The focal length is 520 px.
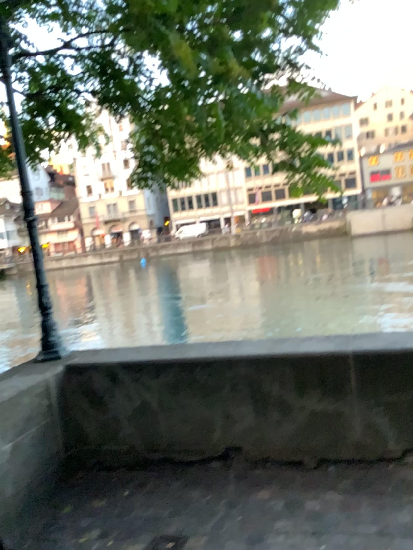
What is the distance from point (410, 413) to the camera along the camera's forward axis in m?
3.02

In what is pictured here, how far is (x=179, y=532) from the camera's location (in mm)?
2725

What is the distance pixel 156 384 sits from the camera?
11.5ft

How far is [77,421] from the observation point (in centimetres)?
365

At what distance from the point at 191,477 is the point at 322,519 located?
3.14ft

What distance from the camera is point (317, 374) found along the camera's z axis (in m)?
3.16

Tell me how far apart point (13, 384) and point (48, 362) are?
21.0 inches

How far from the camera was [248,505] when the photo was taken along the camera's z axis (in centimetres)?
288

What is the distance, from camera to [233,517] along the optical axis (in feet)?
9.13

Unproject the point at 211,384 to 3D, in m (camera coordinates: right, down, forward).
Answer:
(0.03, 0.72, 3.39)

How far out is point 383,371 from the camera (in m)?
3.03

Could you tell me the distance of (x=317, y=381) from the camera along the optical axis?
3169mm

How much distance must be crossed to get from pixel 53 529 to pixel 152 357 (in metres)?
1.19

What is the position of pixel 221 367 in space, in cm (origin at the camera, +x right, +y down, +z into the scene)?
(9, 59, 335)

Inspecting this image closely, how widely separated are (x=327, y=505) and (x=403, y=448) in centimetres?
64

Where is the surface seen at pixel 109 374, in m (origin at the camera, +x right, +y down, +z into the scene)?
(-0.67, 0.69, 3.60)
